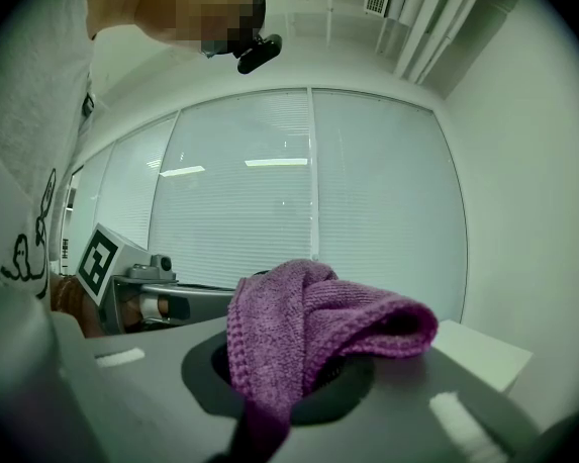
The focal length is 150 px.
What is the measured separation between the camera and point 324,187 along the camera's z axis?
81.1cm

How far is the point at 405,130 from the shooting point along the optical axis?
32.65 inches

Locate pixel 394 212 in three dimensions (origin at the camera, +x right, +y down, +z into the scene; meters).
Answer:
(0.599, -0.107, 0.772)

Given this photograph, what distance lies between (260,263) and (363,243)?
557 millimetres

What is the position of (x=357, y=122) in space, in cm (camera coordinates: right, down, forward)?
(45.7, -72.7, 85.3)

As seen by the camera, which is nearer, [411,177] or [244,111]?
[411,177]

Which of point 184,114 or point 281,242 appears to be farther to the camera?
point 184,114

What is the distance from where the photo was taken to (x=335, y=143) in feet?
2.762

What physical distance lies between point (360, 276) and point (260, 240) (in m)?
0.565

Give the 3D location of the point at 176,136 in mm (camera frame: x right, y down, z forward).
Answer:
(-901, -764, 933)

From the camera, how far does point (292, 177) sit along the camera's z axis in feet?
2.710

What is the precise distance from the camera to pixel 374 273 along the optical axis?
743 mm

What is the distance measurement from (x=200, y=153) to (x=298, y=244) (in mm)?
900

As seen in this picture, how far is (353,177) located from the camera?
2.657ft

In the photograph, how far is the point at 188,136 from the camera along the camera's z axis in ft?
3.021

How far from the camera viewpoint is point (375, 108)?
2.830ft

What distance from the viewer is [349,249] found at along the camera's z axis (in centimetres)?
76.7

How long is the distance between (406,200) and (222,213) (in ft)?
3.557

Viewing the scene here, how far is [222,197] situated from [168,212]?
43.0 centimetres

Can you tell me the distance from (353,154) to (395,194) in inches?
13.64

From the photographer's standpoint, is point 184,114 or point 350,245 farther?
point 184,114
